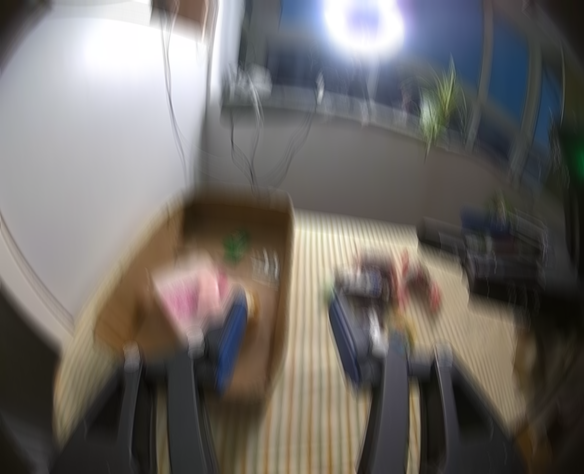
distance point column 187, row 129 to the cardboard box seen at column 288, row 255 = 47cm.
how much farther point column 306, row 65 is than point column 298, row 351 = 81cm.
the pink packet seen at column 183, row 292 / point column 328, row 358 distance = 17cm.
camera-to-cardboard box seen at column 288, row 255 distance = 25cm.
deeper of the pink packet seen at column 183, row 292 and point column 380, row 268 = Point column 380, row 268.
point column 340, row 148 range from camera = 63cm.
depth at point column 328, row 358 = 21cm.
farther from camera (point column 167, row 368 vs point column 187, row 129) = Point column 187, row 129.
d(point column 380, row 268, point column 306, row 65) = 132cm.
